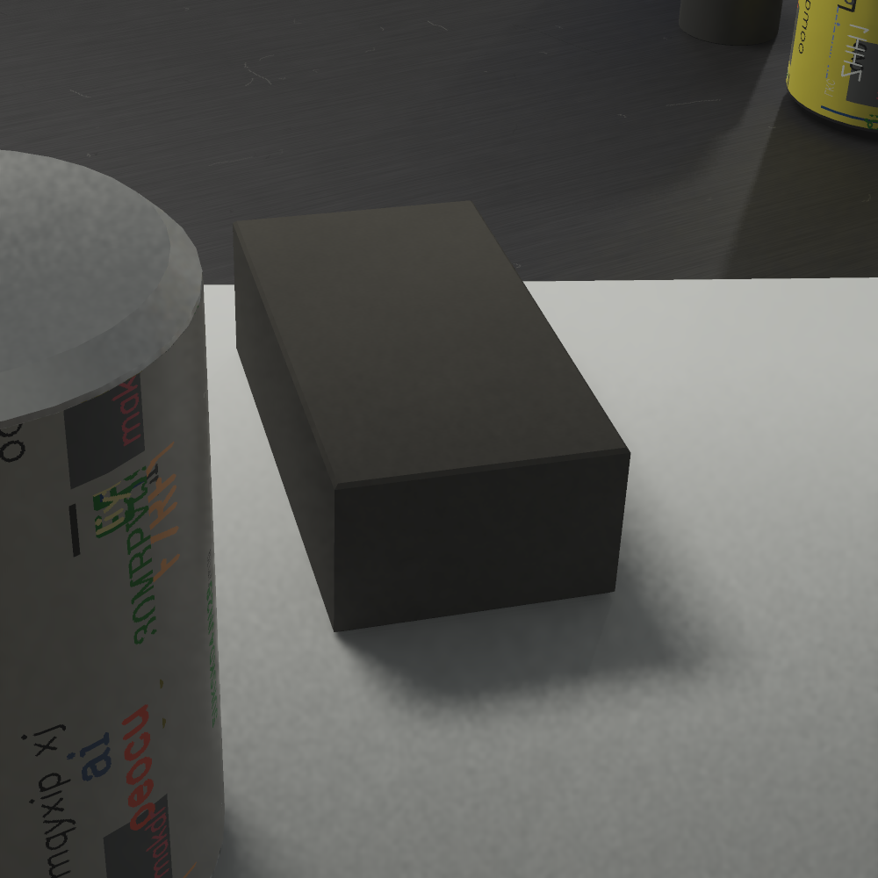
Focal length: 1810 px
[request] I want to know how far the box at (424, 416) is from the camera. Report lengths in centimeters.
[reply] About 34.6 cm.
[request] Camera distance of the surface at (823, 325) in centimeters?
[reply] About 45.2 cm.
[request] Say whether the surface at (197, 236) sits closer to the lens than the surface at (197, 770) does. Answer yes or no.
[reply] No.
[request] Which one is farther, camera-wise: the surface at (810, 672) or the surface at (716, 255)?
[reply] The surface at (716, 255).
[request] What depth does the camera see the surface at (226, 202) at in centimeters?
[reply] About 52.6 cm.
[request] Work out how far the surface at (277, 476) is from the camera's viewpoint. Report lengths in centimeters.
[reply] About 38.9 cm.
